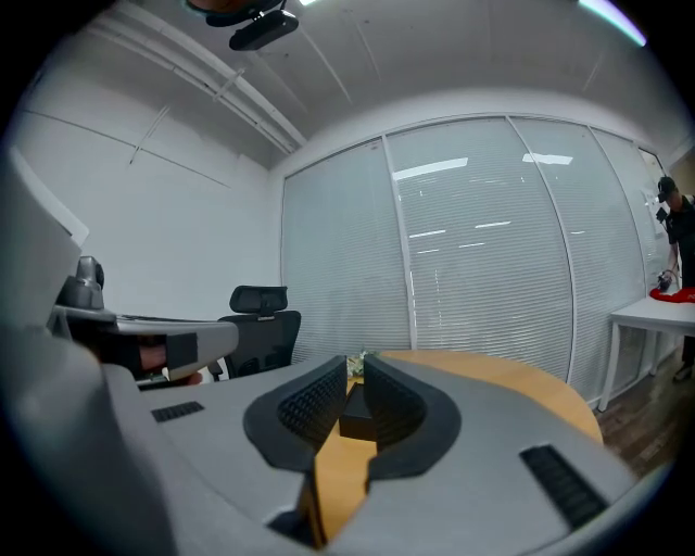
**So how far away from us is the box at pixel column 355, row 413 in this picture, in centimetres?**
I'd estimate 29.4 cm.

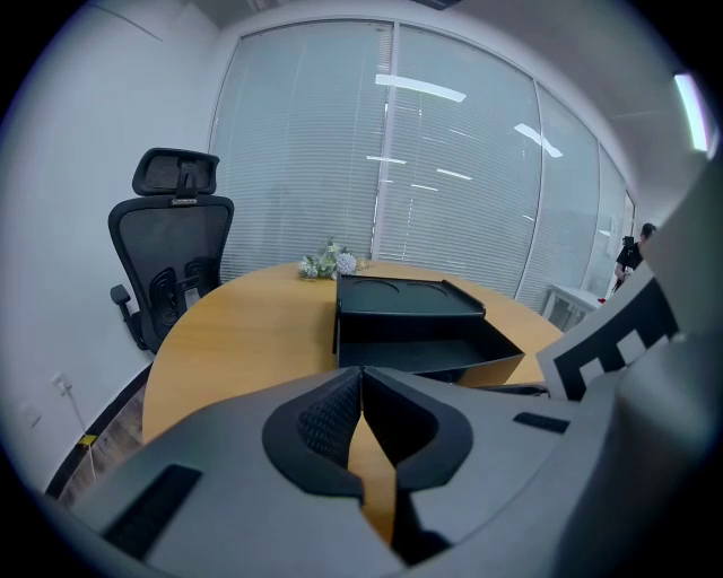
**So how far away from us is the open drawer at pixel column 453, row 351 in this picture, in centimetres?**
I'd estimate 22.8 cm.

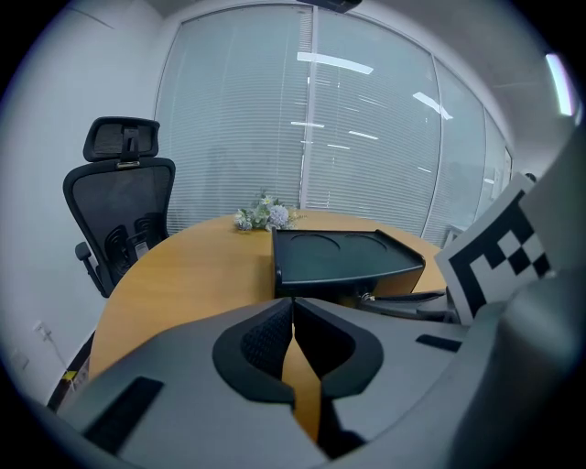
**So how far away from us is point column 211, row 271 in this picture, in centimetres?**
I'd estimate 22.5 cm.

